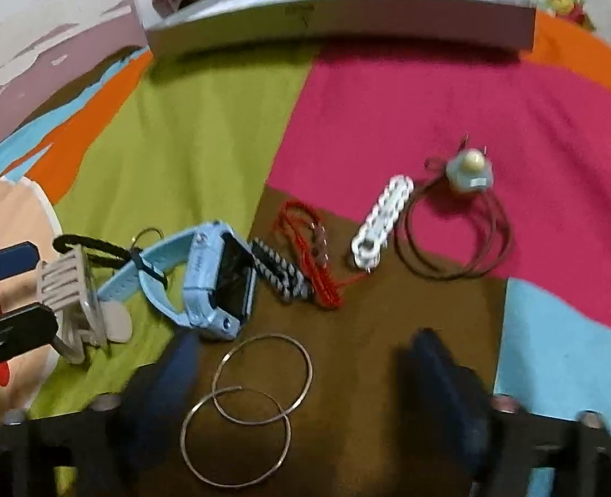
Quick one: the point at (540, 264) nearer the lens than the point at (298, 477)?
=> Nope
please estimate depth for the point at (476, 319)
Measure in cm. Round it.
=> 13 centimetres
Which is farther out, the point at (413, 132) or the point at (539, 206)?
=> The point at (413, 132)
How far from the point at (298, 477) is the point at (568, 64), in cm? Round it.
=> 30 centimetres
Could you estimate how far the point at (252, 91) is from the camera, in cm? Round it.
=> 24 centimetres
